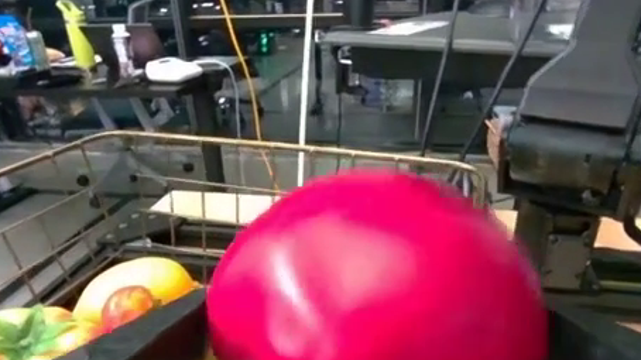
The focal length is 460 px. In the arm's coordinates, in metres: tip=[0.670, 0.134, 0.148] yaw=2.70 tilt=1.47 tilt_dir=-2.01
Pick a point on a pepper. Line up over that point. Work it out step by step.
Pepper: pixel (376, 318)
Spot straight below the gripper: (372, 310)
Error right in the image ~ -0.002 m
Error up in the image ~ -0.029 m
Image right, in the arm's axes = (cos(yaw), sin(yaw)) = (cos(2.70), sin(2.70)) = (-0.904, 0.427)
Image up, in the arm's axes = (-sin(yaw), cos(yaw)) = (-0.427, -0.904)
Move = error right * image right + error up * image up = -0.002 * (-0.904, 0.427) + (-0.029) * (-0.427, -0.904) = (0.014, 0.025) m
New position = tip + move = (0.670, 0.134) + (0.014, 0.025) = (0.684, 0.159) m
Length of the move = sqrt(0.014**2 + 0.025**2) = 0.029 m
Lined up already (within 0.02 m)? 0.029 >= 0.02, so no
